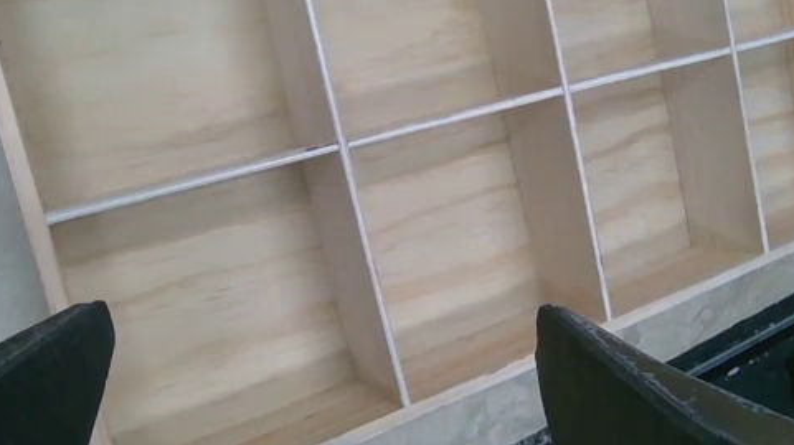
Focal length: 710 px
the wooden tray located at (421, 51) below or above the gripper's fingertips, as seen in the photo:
above
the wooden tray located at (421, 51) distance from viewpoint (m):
0.34
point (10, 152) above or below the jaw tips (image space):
above
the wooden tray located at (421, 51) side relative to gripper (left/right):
right
